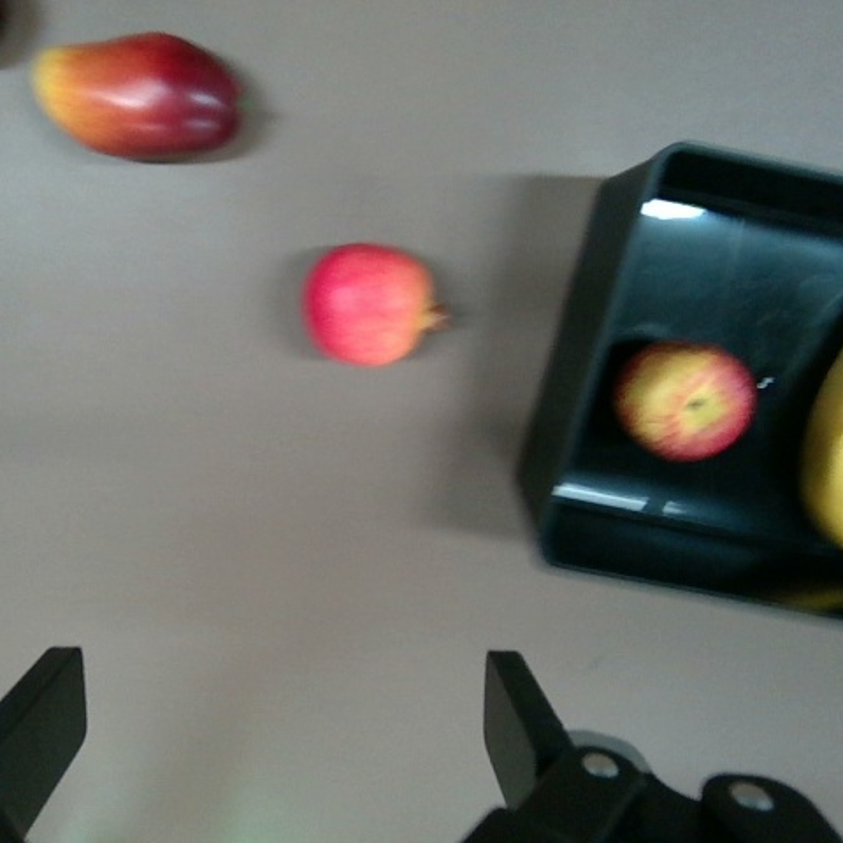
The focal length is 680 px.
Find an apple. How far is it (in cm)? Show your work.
Pixel: (685, 396)
Endpoints: (684, 343), (684, 461)
Span in pixels = 461 - 343 = 118 px
Real span ≈ 7.3 cm
Distance = focal length × real span / span in pixels = 680 × 7.3 / 118 = 42.1 cm
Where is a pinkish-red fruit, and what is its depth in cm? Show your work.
Pixel: (369, 308)
Endpoints: (308, 326), (431, 279)
Span in pixels = √((431 - 308)² + (326 - 279)²) = 132 px
Real span ≈ 7.9 cm
Distance = focal length × real span / span in pixels = 680 × 7.9 / 132 = 40.7 cm
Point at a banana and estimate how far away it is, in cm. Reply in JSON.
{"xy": [842, 446], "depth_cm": 43.8}
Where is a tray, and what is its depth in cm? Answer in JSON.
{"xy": [740, 253], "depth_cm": 44.9}
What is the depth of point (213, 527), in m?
0.519
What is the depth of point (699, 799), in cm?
10.1
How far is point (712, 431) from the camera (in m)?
0.414
